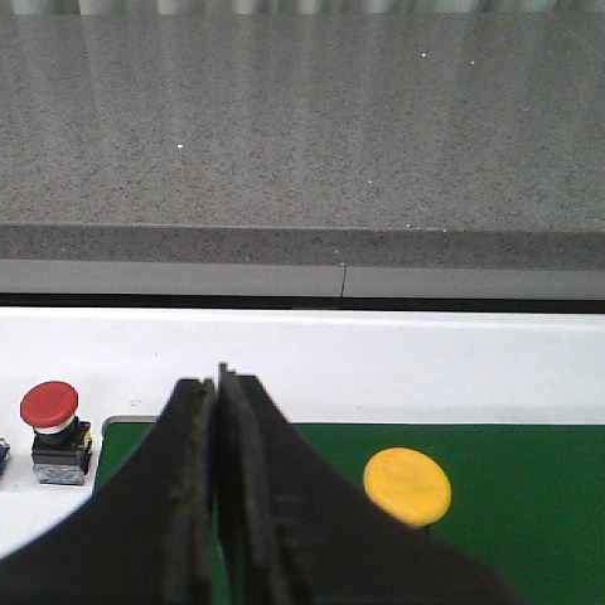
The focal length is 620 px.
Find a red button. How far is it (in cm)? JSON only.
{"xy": [51, 402], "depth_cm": 41.9}
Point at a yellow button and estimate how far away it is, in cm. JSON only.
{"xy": [406, 484], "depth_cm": 30.1}
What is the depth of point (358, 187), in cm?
58.2
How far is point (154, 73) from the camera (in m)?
0.820
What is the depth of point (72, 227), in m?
0.545
